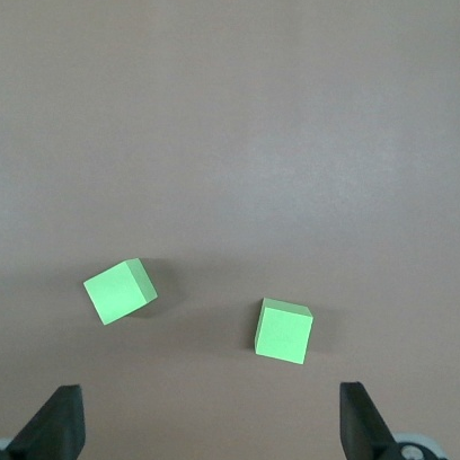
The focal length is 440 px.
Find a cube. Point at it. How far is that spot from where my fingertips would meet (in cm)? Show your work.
Where the fingertips would meet: pixel (213, 389), depth ≈ 16.4 cm
Cube: pixel (285, 324), depth ≈ 53.4 cm
Forward = object depth - fingertip depth = 53.4 - 16.4 = 37.0 cm
Right of the fingertips ≈ 6.5 cm
Down from the fingertips ≈ 5.5 cm
Straight-line distance = sqrt(forward^2 + right^2 + down^2) = sqrt(37.0^2 + 6.5^2 + 5.5^2) = 38.0 cm
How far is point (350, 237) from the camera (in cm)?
58.1
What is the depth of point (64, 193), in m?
0.584
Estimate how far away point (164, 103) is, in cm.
57.7
